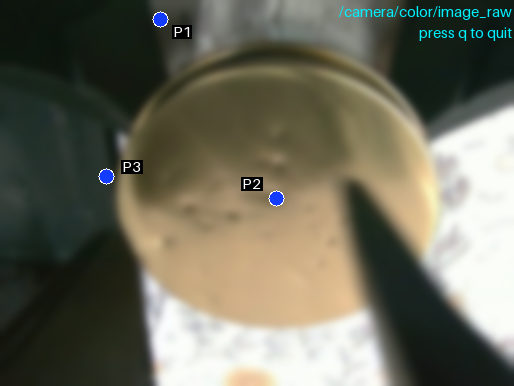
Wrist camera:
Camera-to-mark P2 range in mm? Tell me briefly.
Its depth is about 91 mm.

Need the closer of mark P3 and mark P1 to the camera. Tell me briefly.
It's mark P1.

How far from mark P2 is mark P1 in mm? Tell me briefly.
~77 mm

